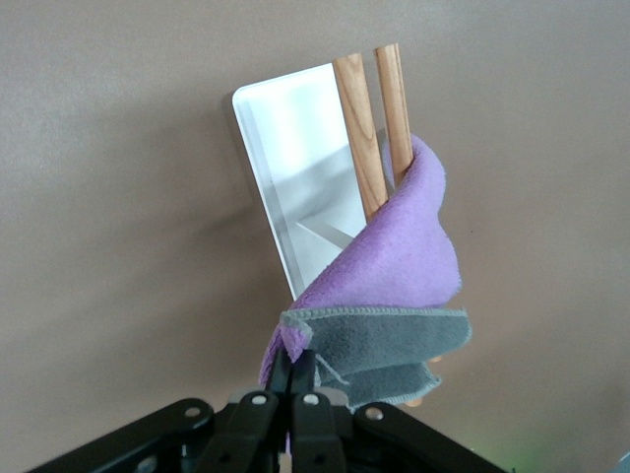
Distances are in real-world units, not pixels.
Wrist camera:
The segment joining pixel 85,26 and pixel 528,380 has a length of 0.650 metres.
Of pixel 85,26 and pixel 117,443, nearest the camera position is pixel 117,443.
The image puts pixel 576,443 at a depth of 0.667 metres.
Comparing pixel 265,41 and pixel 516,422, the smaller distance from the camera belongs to pixel 265,41.
